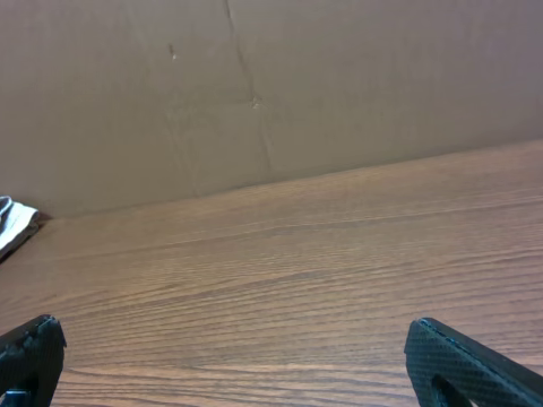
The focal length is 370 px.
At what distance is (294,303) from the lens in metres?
0.371

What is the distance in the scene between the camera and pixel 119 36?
0.543 m

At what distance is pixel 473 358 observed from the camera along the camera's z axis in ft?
0.244

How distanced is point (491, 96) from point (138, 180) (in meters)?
0.588

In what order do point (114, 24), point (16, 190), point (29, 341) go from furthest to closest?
point (16, 190), point (114, 24), point (29, 341)

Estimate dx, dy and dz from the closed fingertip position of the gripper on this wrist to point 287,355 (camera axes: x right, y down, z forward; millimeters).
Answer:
(23, 96, 222)

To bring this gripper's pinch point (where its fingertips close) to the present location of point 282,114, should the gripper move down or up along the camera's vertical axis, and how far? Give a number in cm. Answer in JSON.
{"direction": "up", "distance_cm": 17.7}

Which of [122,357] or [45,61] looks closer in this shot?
[122,357]

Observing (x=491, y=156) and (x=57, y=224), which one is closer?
(x=491, y=156)

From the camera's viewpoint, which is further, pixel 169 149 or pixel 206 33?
pixel 169 149

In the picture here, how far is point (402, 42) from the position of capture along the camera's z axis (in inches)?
20.92

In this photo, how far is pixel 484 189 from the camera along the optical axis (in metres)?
0.482

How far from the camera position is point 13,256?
0.621 m

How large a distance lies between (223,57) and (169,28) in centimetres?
9.1

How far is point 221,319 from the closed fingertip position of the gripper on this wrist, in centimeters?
29.2

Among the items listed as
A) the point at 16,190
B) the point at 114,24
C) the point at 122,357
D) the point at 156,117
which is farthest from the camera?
the point at 16,190

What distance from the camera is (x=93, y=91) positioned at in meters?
0.588

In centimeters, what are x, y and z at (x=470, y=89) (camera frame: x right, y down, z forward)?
(28.5, -16.5, 55.8)

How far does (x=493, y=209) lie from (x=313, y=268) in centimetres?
21.5

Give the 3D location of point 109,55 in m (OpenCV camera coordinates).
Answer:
(-0.259, -0.236, 0.558)

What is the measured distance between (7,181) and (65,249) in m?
0.242

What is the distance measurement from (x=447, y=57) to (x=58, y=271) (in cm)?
65.2

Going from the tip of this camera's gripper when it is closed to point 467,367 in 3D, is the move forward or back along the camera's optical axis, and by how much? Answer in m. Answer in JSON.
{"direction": "back", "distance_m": 0.019}

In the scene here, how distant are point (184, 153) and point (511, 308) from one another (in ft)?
1.650

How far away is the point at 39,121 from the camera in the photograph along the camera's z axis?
621 mm

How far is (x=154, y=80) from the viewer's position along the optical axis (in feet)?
1.886

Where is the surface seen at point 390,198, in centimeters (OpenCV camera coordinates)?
(15.9, -0.7, 51.3)
